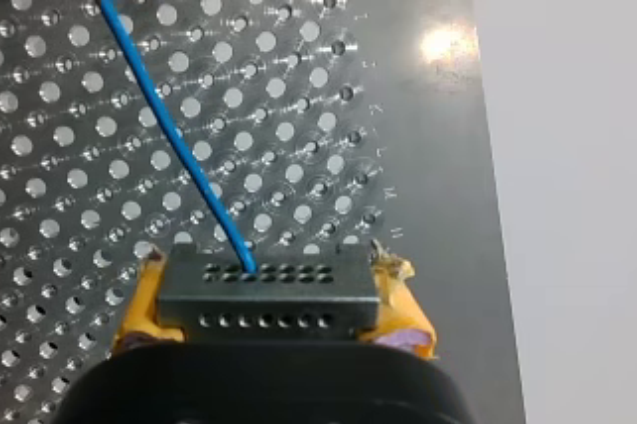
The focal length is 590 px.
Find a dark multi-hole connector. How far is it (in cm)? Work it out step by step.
Pixel: (264, 302)
Opposite edges: (157, 294), (376, 294)
Size in pixels = 376 − 157 = 219 px
Real size ≈ 4.2 cm
Depth = focal length × real size ÷ size in pixels = 590 × 4.2 ÷ 219 = 11.3 cm
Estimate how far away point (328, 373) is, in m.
0.081
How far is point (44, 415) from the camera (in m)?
0.308
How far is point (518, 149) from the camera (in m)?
0.287
